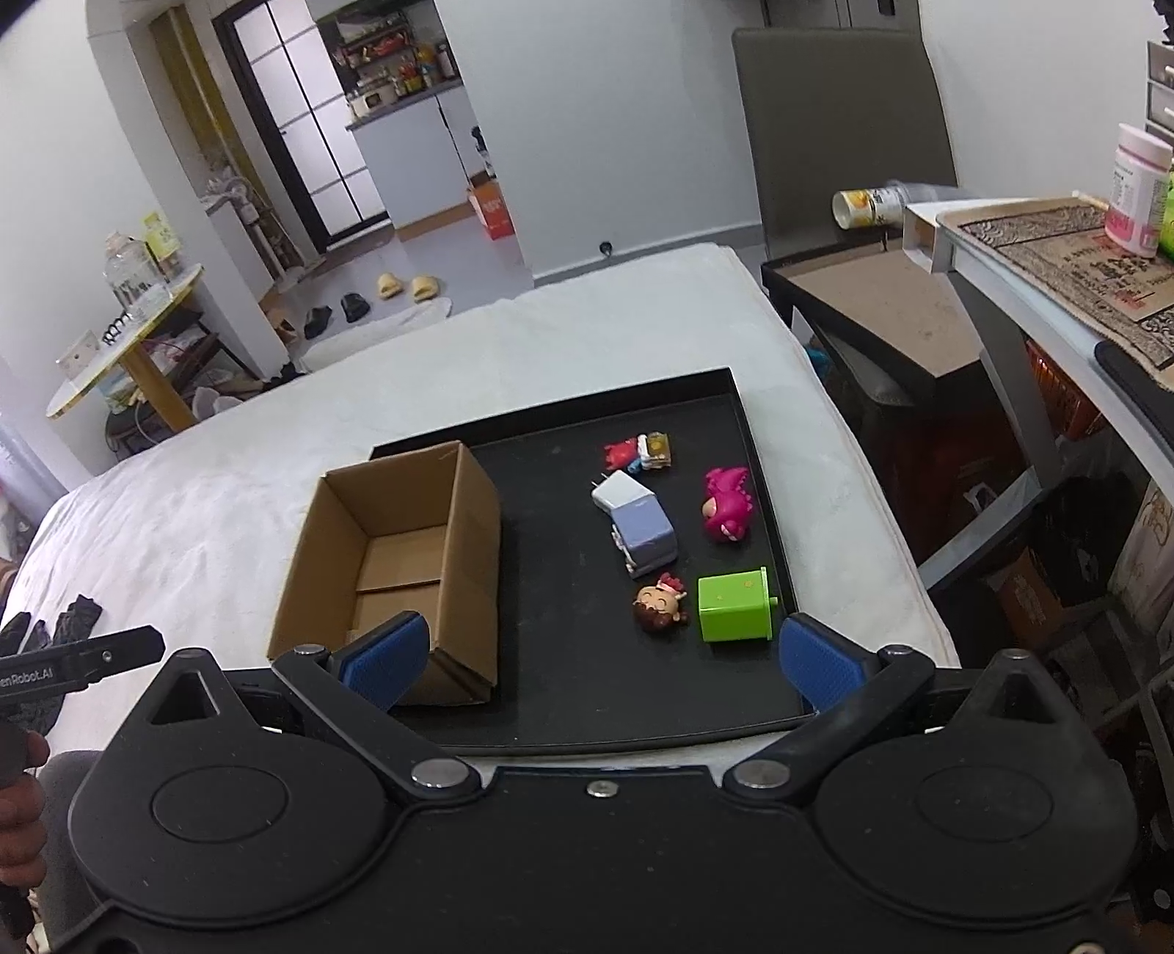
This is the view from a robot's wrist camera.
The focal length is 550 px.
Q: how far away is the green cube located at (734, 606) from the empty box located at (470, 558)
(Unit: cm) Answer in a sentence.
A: The segment joining the empty box and the green cube has a length of 19.6 cm.
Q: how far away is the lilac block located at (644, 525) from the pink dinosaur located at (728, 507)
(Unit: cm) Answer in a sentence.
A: The segment joining the pink dinosaur and the lilac block has a length of 6.9 cm.
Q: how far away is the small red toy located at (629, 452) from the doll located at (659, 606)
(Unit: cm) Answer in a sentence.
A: The segment joining the doll and the small red toy has a length of 16.5 cm.
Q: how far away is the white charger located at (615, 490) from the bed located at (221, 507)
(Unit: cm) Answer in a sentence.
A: The segment joining the bed and the white charger has a length of 62.9 cm.
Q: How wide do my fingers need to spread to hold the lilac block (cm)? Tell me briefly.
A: Edge to edge, the lilac block spans 4.4 cm.
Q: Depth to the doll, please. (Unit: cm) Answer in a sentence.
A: From where the picture was taken, the doll is about 39.0 cm away.
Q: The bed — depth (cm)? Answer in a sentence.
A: The distance from the camera to the bed is 68.7 cm.
